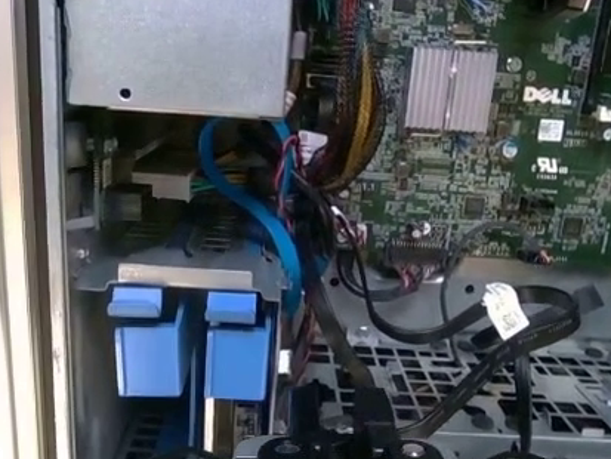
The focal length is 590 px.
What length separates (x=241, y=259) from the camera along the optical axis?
20.5cm

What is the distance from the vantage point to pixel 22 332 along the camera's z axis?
0.362 m

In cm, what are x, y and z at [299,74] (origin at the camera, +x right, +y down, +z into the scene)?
(-0.3, -8.0, 30.0)

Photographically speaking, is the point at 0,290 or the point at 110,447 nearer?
the point at 110,447

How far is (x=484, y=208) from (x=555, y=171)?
0.043m

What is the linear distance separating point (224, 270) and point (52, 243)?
0.054m

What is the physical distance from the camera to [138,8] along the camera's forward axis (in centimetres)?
15.8

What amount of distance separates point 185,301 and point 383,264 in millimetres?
154

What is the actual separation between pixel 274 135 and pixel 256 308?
78 millimetres

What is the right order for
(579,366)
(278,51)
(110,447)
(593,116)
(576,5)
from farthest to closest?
1. (579,366)
2. (593,116)
3. (110,447)
4. (576,5)
5. (278,51)

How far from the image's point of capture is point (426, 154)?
0.318 metres

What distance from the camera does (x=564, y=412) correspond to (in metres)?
0.301

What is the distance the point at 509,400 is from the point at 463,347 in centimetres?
5.3

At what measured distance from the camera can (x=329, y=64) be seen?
29.6 centimetres

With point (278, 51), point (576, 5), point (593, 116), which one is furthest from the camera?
point (593, 116)

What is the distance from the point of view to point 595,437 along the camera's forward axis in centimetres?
28.1

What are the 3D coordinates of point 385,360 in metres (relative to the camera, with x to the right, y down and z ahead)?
(0.046, 0.076, 0.340)

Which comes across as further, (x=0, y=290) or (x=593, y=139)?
(x=0, y=290)

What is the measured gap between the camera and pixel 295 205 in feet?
0.804

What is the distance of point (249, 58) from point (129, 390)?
0.388 feet

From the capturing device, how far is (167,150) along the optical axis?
254mm

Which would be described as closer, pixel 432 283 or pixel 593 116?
pixel 593 116

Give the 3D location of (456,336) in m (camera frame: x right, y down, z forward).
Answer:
(0.092, 0.065, 0.359)
